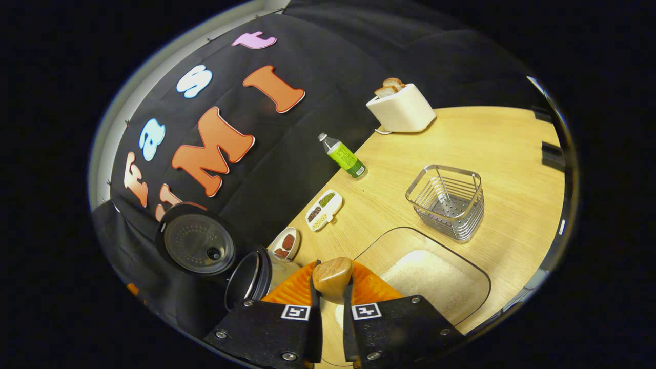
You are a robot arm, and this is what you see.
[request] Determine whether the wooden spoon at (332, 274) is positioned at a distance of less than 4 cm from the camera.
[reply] No.
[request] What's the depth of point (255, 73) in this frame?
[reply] 52.0 cm.
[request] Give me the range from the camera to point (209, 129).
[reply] 54.2 cm.
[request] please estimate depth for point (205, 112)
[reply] 50.6 cm.
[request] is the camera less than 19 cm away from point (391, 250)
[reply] No.
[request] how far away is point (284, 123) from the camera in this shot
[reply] 65.4 cm.
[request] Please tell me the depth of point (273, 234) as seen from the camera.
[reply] 81.1 cm.
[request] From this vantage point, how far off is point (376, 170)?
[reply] 51.5 cm.
